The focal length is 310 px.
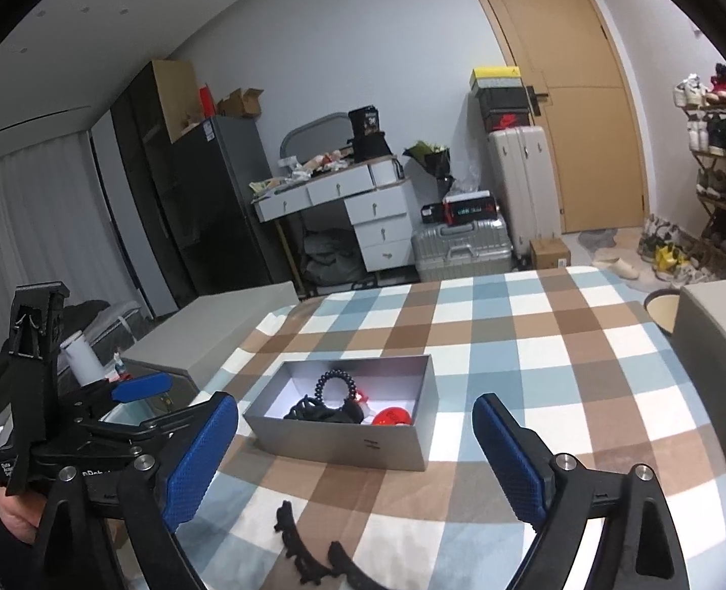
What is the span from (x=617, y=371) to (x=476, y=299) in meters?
0.28

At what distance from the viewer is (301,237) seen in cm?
224.5

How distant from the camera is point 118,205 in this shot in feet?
7.60

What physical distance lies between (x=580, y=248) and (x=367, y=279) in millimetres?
1380

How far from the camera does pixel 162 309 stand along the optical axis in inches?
109.01

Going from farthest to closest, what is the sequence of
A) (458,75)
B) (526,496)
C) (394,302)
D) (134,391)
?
1. (458,75)
2. (394,302)
3. (134,391)
4. (526,496)

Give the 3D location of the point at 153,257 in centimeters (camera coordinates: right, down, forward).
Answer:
(-199.3, -38.3, 247.9)

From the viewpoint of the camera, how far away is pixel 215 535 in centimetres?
21.0

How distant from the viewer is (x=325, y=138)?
196.6 centimetres

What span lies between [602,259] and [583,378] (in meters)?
1.55

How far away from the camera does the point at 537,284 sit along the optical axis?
48.8 cm

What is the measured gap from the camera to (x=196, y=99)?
2.01 m

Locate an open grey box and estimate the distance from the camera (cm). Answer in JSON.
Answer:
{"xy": [342, 444], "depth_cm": 25.6}

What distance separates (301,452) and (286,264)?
2.05m

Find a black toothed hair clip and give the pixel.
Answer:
[374, 583]

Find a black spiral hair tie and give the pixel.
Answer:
[335, 386]

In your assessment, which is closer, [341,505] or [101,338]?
[341,505]

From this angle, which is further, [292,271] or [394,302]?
[292,271]

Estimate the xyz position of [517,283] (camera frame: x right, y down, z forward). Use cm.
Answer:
(27.8, -2.3, 51.2)

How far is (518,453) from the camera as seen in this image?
7.2 cm
